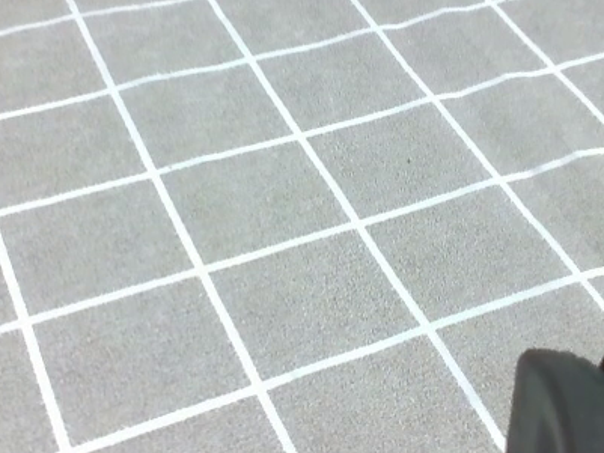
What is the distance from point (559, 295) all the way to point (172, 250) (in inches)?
4.21

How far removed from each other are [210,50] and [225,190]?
0.066 metres

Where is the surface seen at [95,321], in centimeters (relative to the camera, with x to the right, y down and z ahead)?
(-5.4, 2.5, 23.5)

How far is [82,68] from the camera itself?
0.982 ft

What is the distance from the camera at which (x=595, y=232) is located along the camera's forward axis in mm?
273

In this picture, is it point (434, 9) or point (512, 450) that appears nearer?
point (512, 450)

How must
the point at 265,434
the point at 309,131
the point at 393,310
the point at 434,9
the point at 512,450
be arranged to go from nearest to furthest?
the point at 512,450 → the point at 265,434 → the point at 393,310 → the point at 309,131 → the point at 434,9

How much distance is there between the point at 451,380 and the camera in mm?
234

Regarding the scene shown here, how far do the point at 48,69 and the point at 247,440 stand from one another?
0.148m

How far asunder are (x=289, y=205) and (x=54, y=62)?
0.319 ft

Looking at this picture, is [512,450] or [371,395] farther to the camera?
[371,395]

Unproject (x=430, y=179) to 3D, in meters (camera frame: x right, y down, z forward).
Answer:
(0.039, -0.014, 0.281)

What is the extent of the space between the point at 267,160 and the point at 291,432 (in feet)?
0.303

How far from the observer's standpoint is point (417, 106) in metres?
0.302

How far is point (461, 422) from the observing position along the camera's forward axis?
0.743 feet

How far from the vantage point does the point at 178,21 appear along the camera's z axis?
32.0 centimetres

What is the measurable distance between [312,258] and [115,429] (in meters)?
0.074

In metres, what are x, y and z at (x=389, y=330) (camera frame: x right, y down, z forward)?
(0.023, 0.027, 0.243)

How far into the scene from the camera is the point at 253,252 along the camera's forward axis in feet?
0.838

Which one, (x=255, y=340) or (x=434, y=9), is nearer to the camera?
(x=255, y=340)

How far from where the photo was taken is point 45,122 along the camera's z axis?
0.281 metres

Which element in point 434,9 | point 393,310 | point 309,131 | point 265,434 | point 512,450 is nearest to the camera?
point 512,450

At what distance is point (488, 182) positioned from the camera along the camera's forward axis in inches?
11.09
